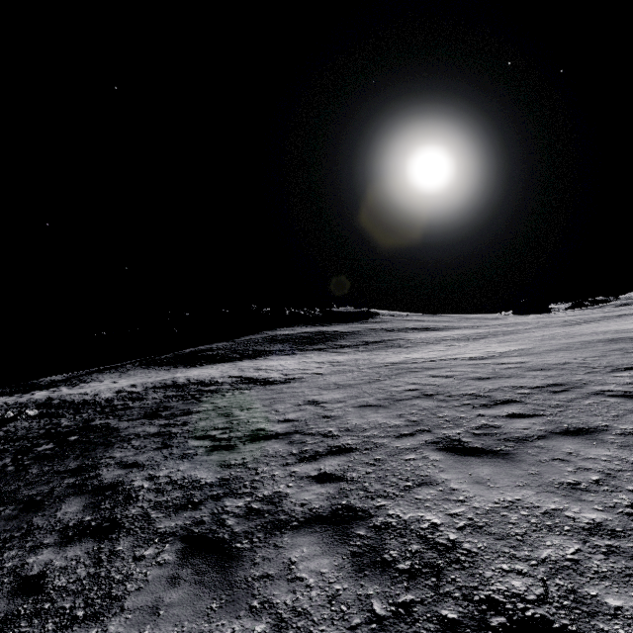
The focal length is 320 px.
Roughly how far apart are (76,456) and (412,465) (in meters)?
10.9

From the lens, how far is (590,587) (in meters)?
2.50

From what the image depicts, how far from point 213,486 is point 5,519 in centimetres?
468

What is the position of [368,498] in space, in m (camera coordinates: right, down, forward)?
(0.72, 2.52, 4.38)

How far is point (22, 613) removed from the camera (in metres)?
3.67

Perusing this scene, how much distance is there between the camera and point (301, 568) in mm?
3395

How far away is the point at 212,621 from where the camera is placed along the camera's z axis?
2988 millimetres

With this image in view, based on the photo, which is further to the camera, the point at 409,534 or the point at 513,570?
the point at 409,534

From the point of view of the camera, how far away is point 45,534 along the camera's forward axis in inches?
215

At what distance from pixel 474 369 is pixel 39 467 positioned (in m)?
15.2

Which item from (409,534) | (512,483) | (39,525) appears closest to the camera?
(409,534)

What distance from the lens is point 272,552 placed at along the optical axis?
3738 mm

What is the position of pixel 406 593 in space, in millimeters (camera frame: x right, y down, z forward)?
(797, 2470, 2818)

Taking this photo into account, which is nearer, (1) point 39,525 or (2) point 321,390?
(1) point 39,525

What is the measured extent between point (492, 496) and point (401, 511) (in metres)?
1.13

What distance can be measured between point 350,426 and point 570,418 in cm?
428

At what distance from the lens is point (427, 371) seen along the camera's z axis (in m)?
13.6

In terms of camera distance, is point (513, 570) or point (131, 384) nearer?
point (513, 570)

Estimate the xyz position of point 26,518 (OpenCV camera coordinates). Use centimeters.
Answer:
(-581, 405, 634)

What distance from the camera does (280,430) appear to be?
8.46 metres

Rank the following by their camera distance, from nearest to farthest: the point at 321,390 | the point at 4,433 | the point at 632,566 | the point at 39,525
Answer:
the point at 632,566 < the point at 39,525 < the point at 321,390 < the point at 4,433

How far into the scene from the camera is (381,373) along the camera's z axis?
50.2 ft

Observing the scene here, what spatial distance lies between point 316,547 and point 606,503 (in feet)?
10.4
